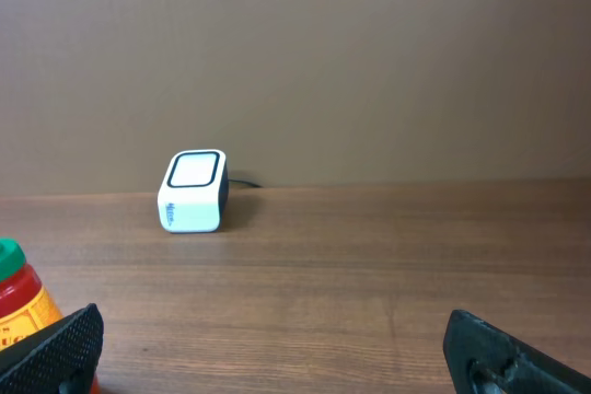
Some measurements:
**Question:** Would the bottle at (3,305) remain out ahead of the end effector after it moves 10cm forward?
**Answer:** No.

**Question:** Looking at the image, how far left or right of the fingertips is the bottle at (3,305) in centimeters? Count right as positive.
**Answer:** -15.7

